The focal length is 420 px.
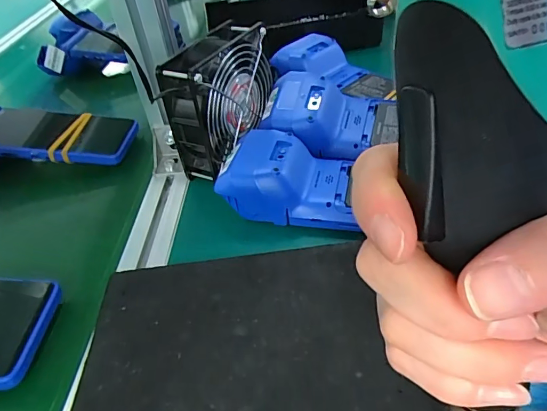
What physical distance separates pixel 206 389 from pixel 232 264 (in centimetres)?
9.7

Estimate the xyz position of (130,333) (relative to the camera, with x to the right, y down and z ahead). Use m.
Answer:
(-0.096, 0.086, 0.284)

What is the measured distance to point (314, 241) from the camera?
0.345m

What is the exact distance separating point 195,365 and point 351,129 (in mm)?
260

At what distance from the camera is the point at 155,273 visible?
32.3 centimetres

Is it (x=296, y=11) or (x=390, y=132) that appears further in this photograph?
(x=296, y=11)

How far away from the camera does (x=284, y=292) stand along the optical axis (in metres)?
0.298

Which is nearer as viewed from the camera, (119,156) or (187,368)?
(187,368)

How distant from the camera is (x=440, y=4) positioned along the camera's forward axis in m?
0.097

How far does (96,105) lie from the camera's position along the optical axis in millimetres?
698

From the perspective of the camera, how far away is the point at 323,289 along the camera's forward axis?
29.7 cm

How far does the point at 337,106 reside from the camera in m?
0.413

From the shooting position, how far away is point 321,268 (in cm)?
31.3

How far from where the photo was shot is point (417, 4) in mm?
101

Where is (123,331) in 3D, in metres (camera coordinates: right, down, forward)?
(-0.101, 0.085, 0.285)

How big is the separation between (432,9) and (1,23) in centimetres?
137.7

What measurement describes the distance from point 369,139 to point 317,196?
0.093 metres

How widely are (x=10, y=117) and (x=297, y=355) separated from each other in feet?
1.392

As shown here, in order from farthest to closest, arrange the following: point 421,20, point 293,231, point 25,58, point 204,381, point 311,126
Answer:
point 25,58 → point 311,126 → point 293,231 → point 204,381 → point 421,20

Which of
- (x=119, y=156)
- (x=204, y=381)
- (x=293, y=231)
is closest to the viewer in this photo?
(x=204, y=381)

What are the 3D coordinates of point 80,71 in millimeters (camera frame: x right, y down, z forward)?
(-290, -201, 638)

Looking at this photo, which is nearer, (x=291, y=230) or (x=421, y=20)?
(x=421, y=20)

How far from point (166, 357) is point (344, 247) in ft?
0.491
